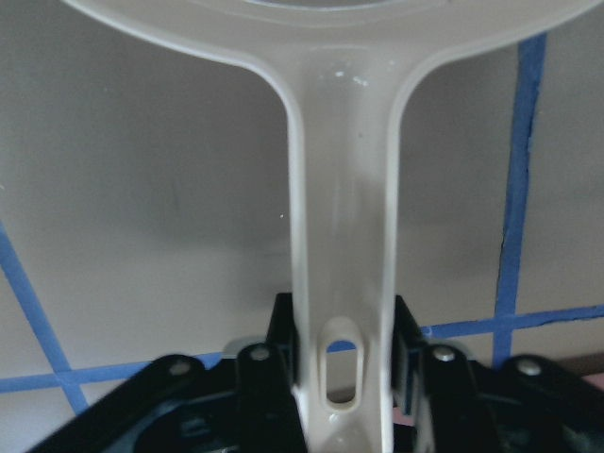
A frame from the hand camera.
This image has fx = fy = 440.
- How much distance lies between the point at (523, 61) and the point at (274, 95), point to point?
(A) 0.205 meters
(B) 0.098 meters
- B
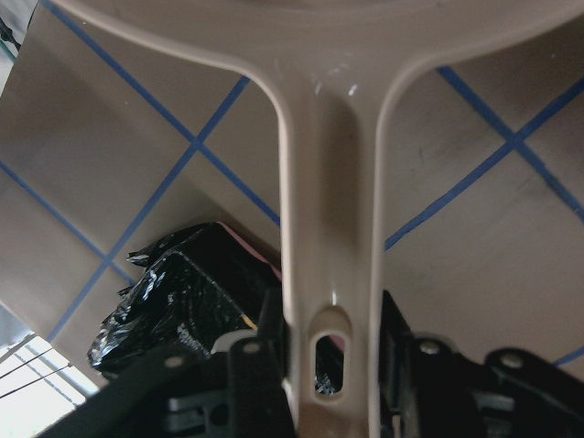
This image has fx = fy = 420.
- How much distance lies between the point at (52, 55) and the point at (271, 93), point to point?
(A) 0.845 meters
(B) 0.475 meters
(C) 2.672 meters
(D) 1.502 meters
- B
